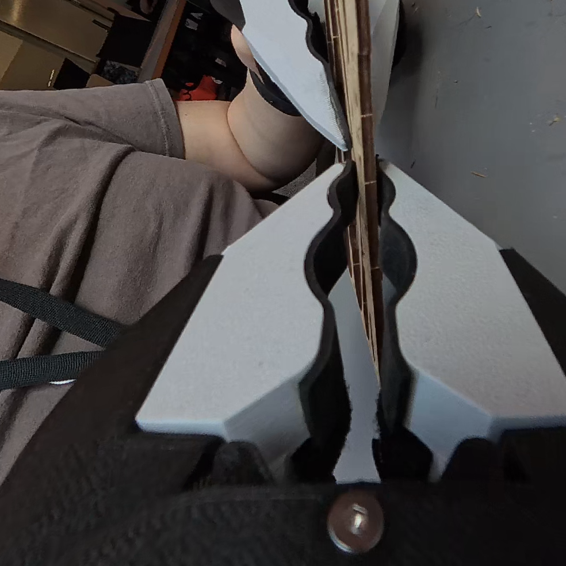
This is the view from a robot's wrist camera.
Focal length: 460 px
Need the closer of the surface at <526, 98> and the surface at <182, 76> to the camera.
the surface at <526, 98>

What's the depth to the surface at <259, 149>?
43.6 cm

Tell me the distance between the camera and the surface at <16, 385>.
30.0 cm

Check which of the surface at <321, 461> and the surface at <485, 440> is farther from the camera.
the surface at <321, 461>

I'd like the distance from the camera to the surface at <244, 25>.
16.6 cm

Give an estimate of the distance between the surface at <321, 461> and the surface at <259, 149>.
31.0 cm

